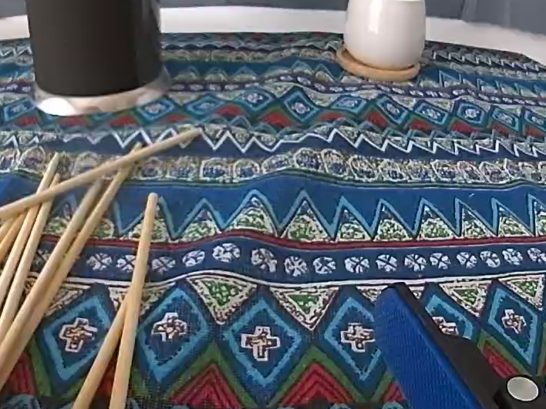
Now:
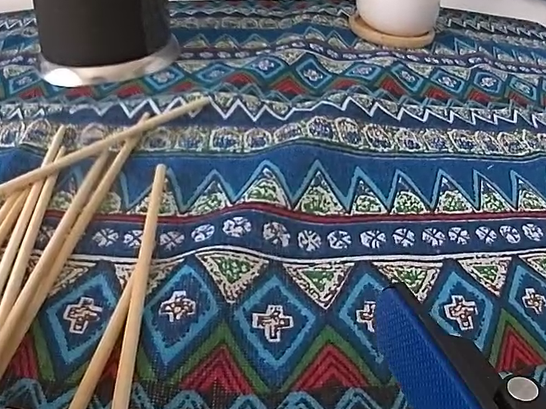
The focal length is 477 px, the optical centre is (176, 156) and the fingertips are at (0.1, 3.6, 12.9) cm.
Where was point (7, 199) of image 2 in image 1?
[3, 222]
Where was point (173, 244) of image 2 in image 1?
[165, 269]
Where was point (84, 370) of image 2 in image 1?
[80, 386]
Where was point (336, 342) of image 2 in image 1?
[321, 361]
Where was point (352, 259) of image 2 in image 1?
[336, 283]
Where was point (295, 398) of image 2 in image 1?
out of view
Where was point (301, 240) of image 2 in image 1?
[287, 266]
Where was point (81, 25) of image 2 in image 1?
[75, 56]
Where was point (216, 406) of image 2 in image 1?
out of view
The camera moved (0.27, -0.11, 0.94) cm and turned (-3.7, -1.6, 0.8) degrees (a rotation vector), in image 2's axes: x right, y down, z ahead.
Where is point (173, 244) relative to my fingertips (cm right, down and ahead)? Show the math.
In image 1: (165, 269)
Lens distortion: small
Without the rotation = (165, 269) rotated by (3.7, 1.6, -0.8) degrees = (180, 237)
Shift in x = 180 − 173 = 7 px, too small to triangulate
Depth by eye ≈ 19.7 cm
Right of the camera = (x − centre x) × depth / focal length = (173 − 176) × 19.7 / 477 = -0.1 cm
Down from the camera = (y − centre y) × depth / focal length = (244 − 156) × 19.7 / 477 = 3.6 cm
From the fingertips = (right, down, depth) − fingertips = (-0.1, 3.6, 19.7) − (0.1, 3.6, 12.9) = (-0.2, 0.0, 6.8) cm
Between the fingers? no
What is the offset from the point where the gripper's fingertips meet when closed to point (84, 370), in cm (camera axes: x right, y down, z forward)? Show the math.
In image 1: (80, 386)
Lens distortion: too large to triangulate
Depth by eye ≈ 14.7 cm
Right of the camera ≈ -3.1 cm
Down from the camera ≈ 7.3 cm
From the fingertips = (right, down, depth) − fingertips = (-3.1, 7.3, 14.7) − (0.1, 3.6, 12.9) = (-3.2, 3.7, 1.8) cm
Between the fingers? no
